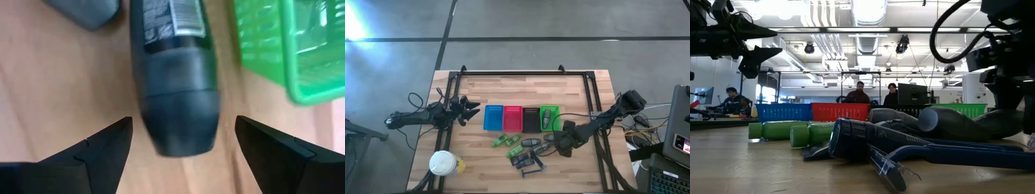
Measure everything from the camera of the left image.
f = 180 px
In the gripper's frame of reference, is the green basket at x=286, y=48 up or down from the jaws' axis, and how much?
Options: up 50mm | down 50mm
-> up 50mm
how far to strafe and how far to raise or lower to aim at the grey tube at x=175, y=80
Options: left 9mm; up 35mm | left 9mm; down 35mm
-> left 9mm; up 35mm
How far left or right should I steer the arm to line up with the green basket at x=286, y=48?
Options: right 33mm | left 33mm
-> right 33mm
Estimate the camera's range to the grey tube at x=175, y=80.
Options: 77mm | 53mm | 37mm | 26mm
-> 77mm
